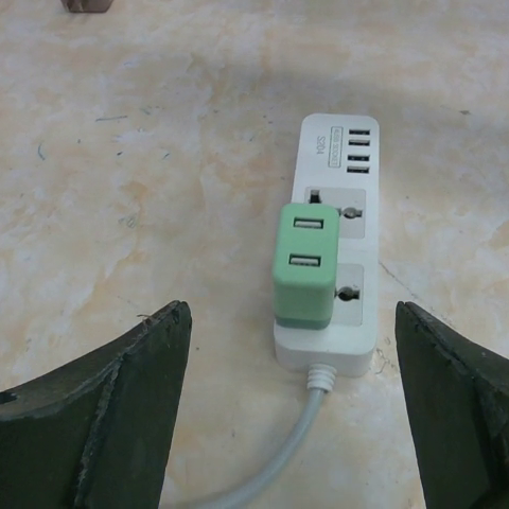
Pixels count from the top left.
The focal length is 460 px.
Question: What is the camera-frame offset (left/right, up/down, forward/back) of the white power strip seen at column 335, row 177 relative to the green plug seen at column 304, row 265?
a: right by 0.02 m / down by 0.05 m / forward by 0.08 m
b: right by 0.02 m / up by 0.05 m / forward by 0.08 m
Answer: b

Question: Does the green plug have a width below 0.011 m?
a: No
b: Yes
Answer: a

